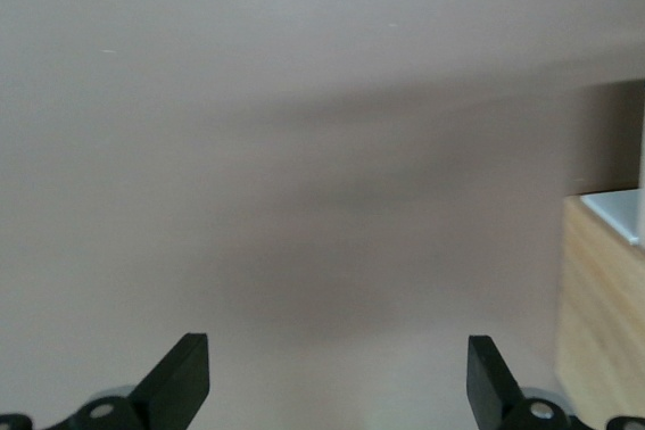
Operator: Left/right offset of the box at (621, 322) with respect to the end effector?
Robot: right: 0.236 metres
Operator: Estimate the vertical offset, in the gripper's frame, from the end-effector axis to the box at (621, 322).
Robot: down: 0.086 metres
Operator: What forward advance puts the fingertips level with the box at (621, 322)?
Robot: 0.219 metres
